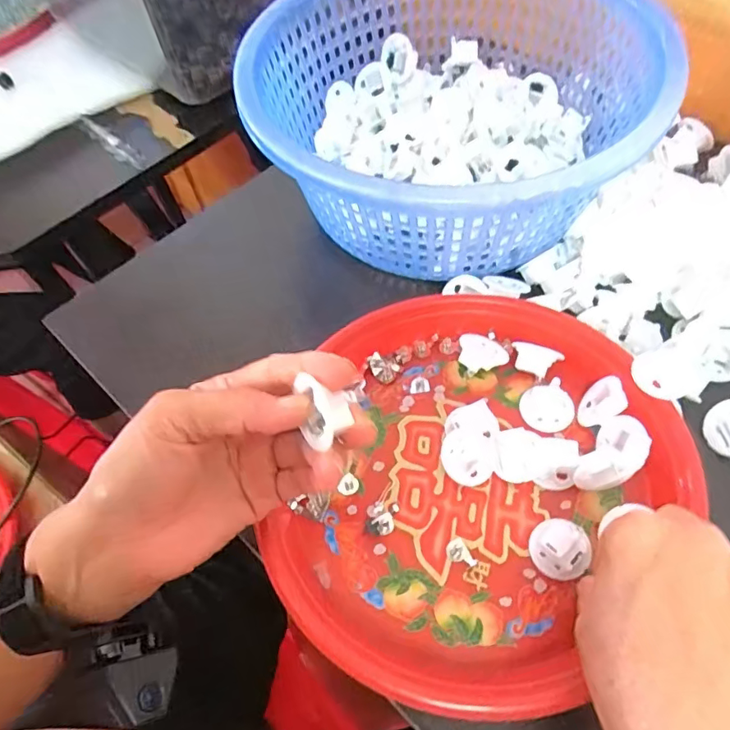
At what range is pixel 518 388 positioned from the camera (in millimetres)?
332

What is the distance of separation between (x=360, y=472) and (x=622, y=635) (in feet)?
0.564

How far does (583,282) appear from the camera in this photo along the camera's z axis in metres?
0.357

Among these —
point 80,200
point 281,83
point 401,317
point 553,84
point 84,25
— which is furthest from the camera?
point 84,25

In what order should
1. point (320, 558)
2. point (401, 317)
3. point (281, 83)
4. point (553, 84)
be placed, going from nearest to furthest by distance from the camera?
point (320, 558), point (401, 317), point (281, 83), point (553, 84)

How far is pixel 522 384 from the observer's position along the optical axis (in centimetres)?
33.3

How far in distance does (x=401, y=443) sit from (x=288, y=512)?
81 millimetres

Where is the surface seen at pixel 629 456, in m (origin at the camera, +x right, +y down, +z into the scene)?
(0.150, 0.053, 0.277)

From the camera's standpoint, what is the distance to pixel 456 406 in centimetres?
32.6

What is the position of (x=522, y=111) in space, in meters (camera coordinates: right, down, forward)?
(0.122, -0.188, 0.415)

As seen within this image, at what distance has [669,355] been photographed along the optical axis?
307 millimetres

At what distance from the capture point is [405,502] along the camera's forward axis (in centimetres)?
29.2

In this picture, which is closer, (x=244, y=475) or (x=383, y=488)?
(x=244, y=475)

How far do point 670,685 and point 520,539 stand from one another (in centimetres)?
13.0

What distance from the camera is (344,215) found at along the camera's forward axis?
13.78 inches

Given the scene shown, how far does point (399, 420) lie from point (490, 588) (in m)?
0.116

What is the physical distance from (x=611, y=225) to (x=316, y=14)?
0.268 metres

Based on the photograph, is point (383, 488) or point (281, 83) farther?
point (281, 83)

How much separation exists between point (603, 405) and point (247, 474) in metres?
0.211

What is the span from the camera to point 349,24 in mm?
438

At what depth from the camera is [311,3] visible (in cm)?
41.4

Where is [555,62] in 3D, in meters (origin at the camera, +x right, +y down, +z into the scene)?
(0.155, -0.238, 0.443)

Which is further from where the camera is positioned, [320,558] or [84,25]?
[84,25]
